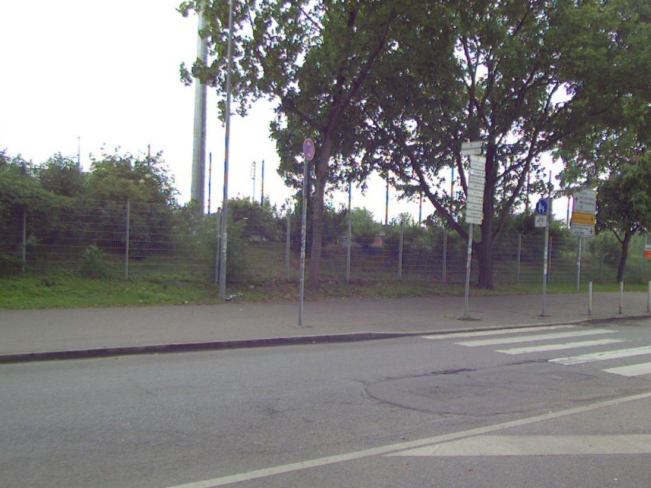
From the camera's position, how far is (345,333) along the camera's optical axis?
11405 millimetres

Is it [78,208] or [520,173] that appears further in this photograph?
[520,173]

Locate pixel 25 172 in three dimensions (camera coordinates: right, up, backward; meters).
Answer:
(-7.97, 1.82, -15.88)

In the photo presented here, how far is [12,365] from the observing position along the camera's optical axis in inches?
302

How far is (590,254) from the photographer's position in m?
36.0

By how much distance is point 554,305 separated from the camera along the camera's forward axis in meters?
17.1

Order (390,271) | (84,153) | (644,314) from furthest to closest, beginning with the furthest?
(390,271) → (84,153) → (644,314)

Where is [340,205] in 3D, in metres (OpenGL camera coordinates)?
(0.69, 1.59, -25.33)

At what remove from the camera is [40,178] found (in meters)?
16.6

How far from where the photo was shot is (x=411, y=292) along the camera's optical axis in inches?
763

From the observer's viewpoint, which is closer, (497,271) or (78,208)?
(78,208)

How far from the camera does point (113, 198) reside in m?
17.8

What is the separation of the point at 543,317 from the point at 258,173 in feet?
48.3

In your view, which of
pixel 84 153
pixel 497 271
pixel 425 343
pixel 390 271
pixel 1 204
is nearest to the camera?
pixel 425 343

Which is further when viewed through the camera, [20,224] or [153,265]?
[153,265]

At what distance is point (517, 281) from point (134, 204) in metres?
16.1

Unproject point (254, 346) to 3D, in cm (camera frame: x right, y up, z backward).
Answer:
(-118, -164, -974)

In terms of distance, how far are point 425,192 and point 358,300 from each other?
8.55 meters

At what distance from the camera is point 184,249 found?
1873cm

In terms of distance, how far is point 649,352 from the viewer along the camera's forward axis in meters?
10.0

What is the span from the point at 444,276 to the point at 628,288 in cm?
888

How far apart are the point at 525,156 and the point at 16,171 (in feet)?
57.6

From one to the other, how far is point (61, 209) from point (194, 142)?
29.4 feet
